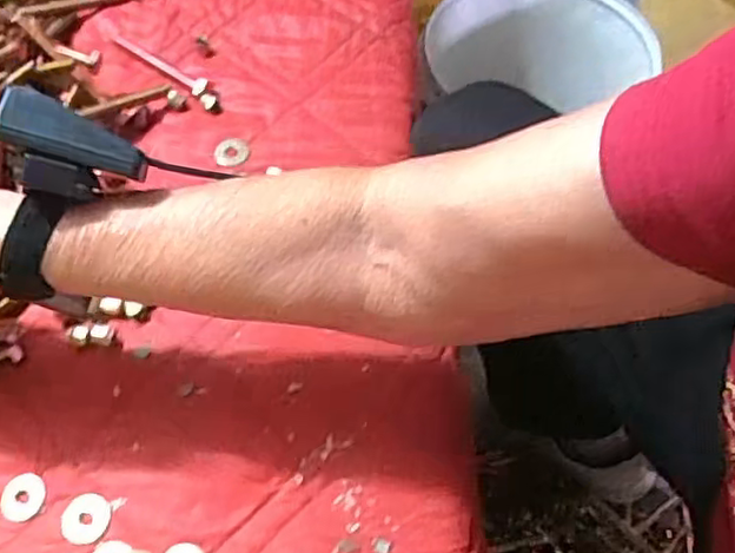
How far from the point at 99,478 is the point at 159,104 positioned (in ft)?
0.94

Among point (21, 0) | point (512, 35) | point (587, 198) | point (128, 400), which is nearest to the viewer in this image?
point (587, 198)

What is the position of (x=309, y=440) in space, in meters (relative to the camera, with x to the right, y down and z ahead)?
(-0.036, 0.097, 0.442)

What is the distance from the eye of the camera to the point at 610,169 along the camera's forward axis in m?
0.27

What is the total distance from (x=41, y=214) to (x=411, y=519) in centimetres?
25.5

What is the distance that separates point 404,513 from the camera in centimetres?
42.2

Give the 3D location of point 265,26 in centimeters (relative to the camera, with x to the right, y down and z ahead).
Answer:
(-8.6, -20.5, 62.6)

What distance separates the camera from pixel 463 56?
1.02m

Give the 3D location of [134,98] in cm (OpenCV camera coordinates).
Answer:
(-17.6, -13.4, 56.1)

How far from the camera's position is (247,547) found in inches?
15.94

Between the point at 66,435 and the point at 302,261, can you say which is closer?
the point at 302,261

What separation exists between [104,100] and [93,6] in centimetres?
12.4

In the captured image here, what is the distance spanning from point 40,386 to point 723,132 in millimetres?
385

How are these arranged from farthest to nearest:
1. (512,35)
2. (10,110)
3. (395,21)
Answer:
1. (512,35)
2. (395,21)
3. (10,110)

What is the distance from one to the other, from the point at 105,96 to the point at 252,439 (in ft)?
0.95

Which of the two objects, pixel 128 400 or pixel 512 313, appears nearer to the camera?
pixel 512 313

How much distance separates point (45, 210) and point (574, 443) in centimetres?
62.0

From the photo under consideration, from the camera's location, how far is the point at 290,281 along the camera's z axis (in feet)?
1.16

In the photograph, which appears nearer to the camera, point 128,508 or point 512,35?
point 128,508

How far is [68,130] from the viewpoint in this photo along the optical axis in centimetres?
34.5

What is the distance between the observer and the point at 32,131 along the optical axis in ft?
1.12

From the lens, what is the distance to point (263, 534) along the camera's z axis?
41.0cm

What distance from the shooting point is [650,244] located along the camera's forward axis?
0.931 ft
